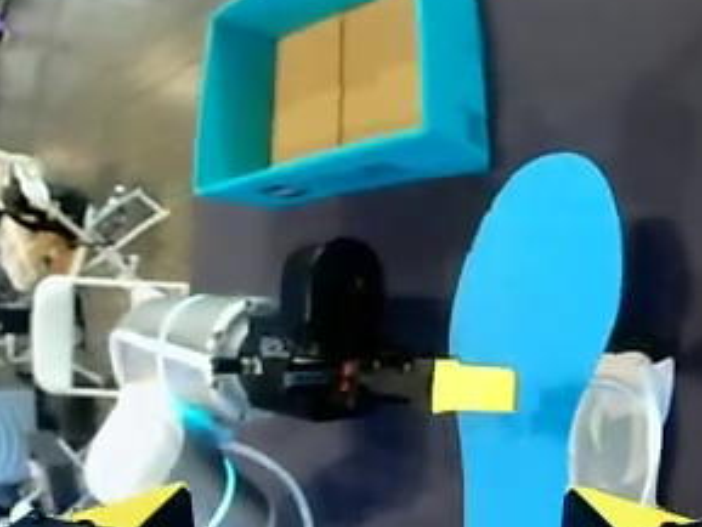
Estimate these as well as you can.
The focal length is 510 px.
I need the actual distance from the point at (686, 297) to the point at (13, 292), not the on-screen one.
Approximately 366.0 cm
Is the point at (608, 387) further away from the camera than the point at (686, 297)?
No
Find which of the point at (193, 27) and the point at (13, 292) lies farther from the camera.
The point at (13, 292)
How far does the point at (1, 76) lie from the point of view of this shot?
Approximately 563.1 cm
